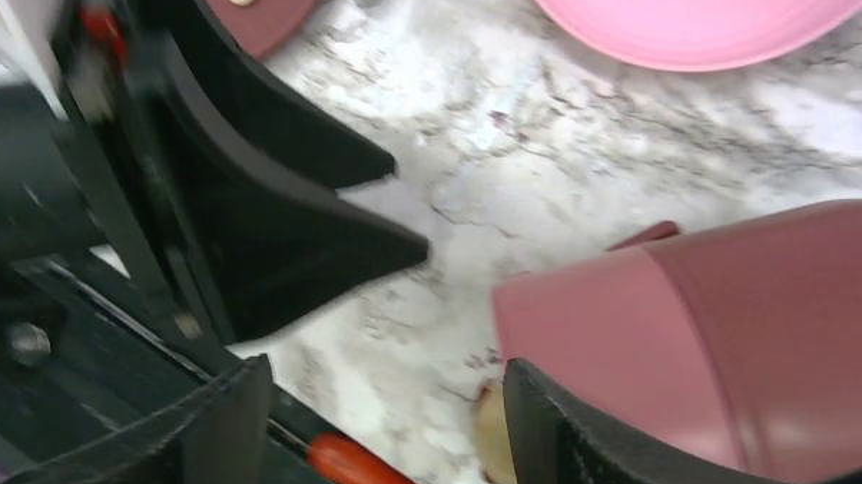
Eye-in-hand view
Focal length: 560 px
the red sausage at pixel (338, 458) distance along gripper axis = 66 millimeters.
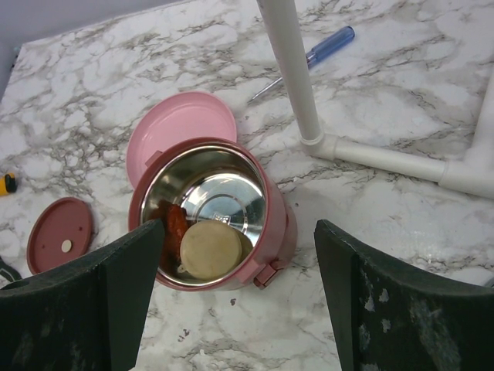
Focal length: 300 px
the pink plate at pixel (189, 115) distance along gripper axis = 347 millimeters.
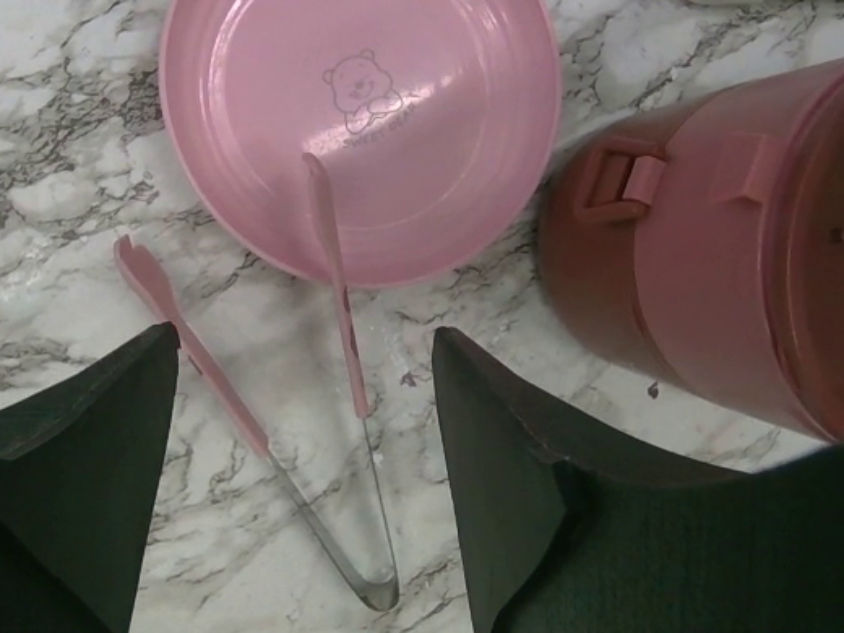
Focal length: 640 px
the pink plate at pixel (354, 25) distance along gripper axis = 222 millimeters.
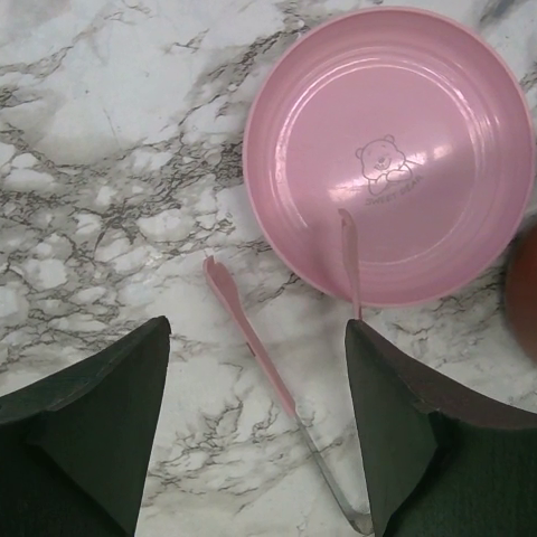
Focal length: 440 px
the pink plate at pixel (388, 118) distance along gripper axis = 206 millimeters.
